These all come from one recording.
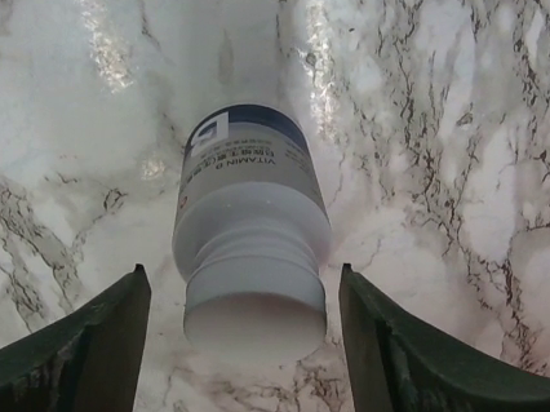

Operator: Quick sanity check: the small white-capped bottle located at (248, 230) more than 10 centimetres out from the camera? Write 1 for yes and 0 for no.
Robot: 1
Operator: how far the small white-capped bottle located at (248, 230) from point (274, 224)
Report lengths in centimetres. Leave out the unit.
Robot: 0.8
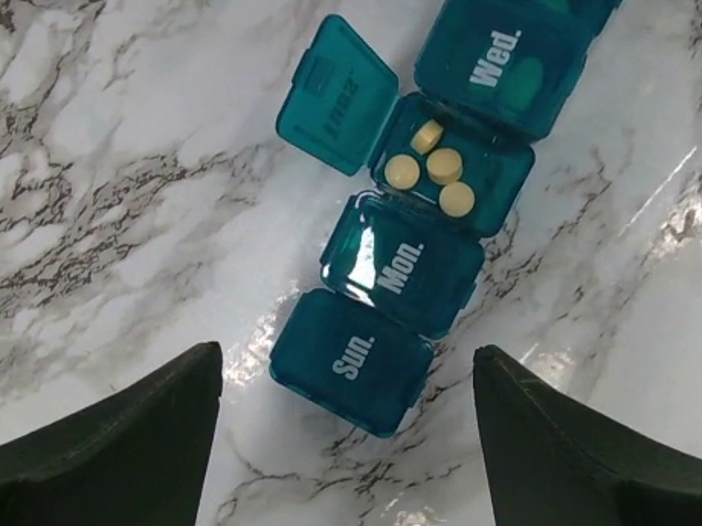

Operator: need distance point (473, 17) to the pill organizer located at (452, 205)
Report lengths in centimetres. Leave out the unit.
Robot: 5.0
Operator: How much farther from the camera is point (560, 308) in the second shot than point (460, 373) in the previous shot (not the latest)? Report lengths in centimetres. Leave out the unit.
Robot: 10.7
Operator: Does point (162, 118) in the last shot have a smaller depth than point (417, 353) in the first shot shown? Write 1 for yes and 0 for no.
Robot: 0
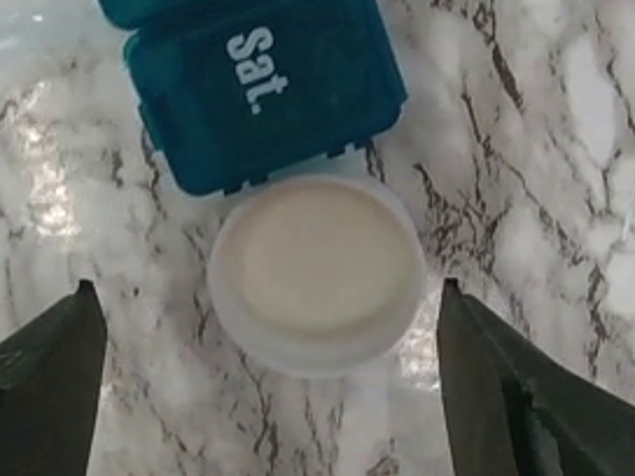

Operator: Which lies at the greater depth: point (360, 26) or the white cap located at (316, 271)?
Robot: white cap located at (316, 271)
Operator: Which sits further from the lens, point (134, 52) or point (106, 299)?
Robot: point (106, 299)
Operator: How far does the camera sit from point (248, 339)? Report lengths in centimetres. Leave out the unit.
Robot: 18.5
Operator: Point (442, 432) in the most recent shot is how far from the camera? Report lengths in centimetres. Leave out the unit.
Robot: 19.3
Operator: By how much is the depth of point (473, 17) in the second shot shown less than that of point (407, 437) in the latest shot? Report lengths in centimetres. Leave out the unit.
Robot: 4.1
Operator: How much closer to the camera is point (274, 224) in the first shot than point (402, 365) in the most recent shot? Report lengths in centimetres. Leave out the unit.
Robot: 4.7
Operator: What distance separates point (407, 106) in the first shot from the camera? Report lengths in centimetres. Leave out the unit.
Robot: 20.4
